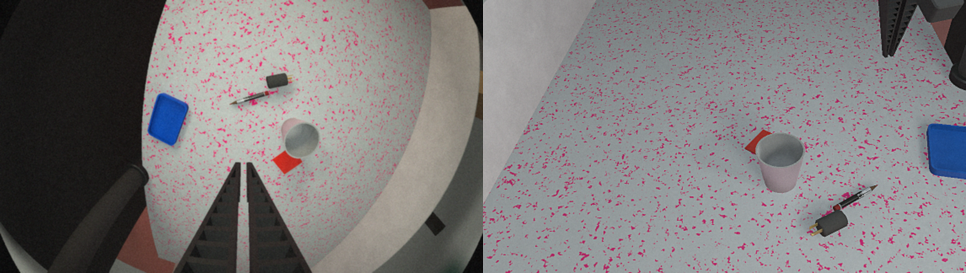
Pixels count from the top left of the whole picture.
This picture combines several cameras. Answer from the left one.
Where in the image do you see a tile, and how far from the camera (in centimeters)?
(286, 162), 42.0 centimeters

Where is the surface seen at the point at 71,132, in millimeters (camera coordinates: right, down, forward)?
(-525, -13, 300)

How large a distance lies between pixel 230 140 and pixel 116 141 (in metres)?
0.557

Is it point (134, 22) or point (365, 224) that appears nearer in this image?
point (134, 22)

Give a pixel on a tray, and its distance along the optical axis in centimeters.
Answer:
(167, 118), 37.8 centimeters

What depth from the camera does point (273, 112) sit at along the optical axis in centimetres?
37.5

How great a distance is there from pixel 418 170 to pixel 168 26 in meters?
0.921

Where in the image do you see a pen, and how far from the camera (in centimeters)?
(251,98), 35.3 centimeters

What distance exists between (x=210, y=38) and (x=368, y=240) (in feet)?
3.087

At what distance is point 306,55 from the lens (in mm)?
323

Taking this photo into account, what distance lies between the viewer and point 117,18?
33.3cm

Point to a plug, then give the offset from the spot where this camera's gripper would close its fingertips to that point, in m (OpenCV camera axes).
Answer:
(278, 80), offset (0.076, -0.140, 0.214)

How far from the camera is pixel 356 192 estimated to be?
474 mm

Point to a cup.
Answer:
[300,137]

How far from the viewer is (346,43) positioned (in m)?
0.304

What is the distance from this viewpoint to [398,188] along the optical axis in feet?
1.340

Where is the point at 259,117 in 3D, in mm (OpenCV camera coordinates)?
(44, -44, 380)

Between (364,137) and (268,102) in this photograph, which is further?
(364,137)

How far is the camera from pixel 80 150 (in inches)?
13.86

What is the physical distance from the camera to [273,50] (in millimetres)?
323

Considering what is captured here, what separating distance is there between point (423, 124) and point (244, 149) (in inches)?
27.65

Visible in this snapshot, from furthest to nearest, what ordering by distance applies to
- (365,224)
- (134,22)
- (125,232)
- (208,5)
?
1. (125,232)
2. (365,224)
3. (134,22)
4. (208,5)
